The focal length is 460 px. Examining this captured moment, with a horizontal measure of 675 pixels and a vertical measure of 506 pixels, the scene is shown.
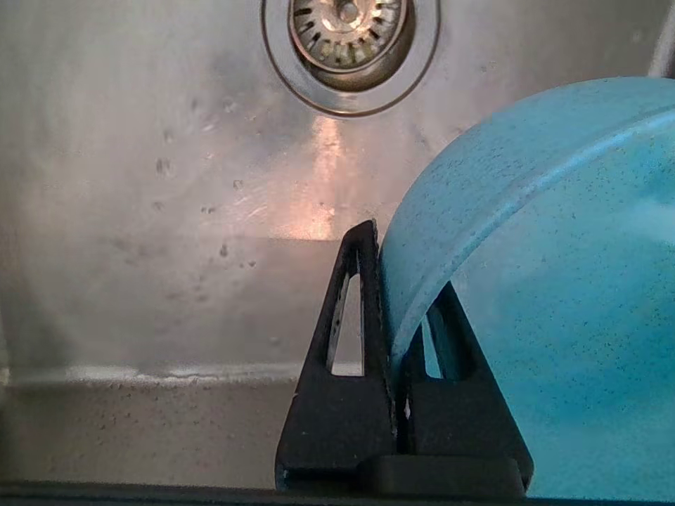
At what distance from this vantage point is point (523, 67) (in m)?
0.324

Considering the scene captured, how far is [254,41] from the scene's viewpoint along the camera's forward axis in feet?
0.950

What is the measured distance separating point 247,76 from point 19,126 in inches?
5.61

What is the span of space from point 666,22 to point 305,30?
25.6cm

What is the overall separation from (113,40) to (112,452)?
26.5 cm

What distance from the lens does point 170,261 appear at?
32.9 cm

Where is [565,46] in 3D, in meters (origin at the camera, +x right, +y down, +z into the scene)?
(0.161, -0.145, 0.322)

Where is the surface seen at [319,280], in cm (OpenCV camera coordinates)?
(-1.4, 2.2, 35.6)

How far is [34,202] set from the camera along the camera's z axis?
0.296m

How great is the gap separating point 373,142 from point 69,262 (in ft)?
0.748

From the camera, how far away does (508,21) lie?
313 mm

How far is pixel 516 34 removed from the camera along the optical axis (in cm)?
31.6

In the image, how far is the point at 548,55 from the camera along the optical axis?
32.3cm

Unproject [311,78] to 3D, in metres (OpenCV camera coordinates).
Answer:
(-0.017, -0.116, 0.305)

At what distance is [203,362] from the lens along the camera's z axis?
14.24 inches

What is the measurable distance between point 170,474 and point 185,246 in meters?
0.154

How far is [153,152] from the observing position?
0.301 meters

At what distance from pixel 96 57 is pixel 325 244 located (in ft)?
0.624
